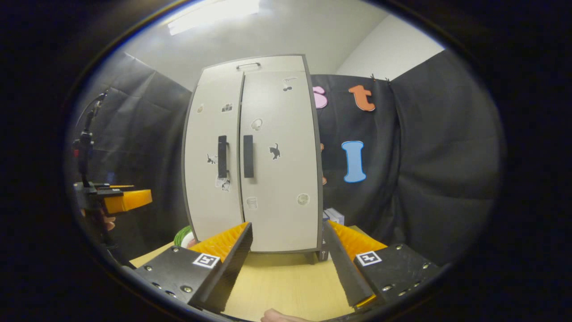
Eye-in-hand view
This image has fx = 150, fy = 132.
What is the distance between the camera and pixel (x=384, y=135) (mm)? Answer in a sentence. In this image, the depth of pixel (x=384, y=135) is roughly 879 millimetres.
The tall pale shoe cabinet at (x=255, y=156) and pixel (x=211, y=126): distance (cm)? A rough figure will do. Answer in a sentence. The distance from the tall pale shoe cabinet at (x=255, y=156) to pixel (x=211, y=126) is 21 centimetres.
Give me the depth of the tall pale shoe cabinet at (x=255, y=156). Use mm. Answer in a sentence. Looking through the camera, the tall pale shoe cabinet at (x=255, y=156) is about 463 millimetres away.
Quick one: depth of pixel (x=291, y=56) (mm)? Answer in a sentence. Relative to the camera, pixel (x=291, y=56) sits at a depth of 502 millimetres.
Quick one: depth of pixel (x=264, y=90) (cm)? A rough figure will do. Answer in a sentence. Pixel (x=264, y=90) is at a depth of 48 centimetres.
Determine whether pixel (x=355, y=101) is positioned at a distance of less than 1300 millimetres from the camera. yes
